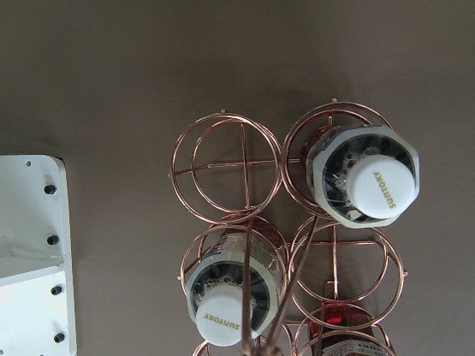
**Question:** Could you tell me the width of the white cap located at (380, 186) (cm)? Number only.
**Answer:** 3.6

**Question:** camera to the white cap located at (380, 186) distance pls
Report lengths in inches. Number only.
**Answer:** 8.4

